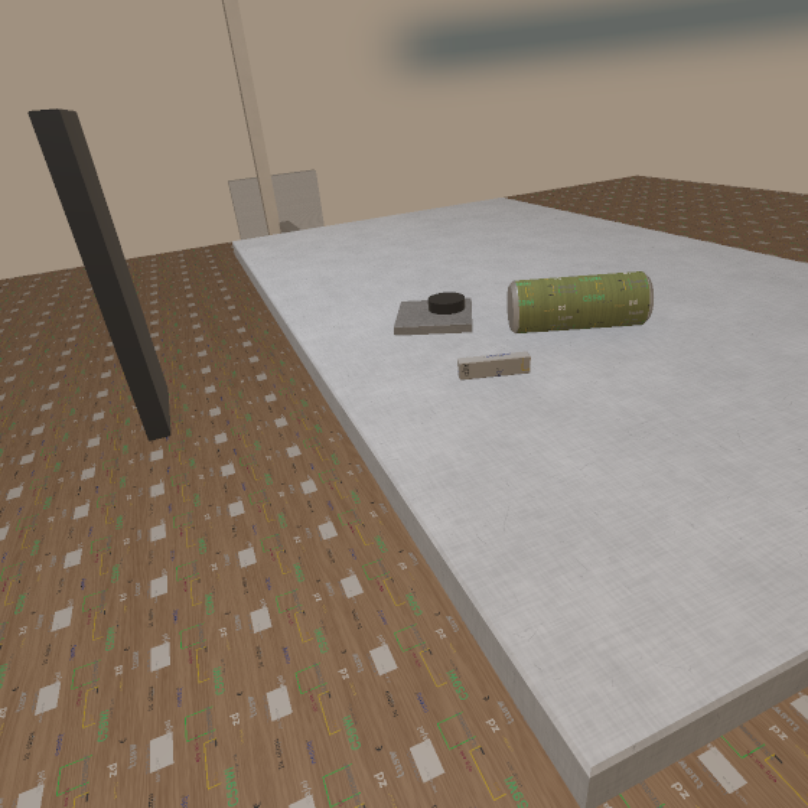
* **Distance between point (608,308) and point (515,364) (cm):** 12 cm
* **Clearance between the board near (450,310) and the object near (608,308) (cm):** 4 cm
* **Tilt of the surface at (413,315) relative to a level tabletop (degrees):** 0 deg
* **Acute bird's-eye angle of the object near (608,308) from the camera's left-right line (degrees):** 1 deg
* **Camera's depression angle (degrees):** 29 deg
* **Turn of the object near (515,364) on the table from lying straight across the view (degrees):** 3 deg
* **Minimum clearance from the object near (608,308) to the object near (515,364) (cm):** 6 cm
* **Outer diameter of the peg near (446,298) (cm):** 4 cm
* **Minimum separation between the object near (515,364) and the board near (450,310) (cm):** 10 cm
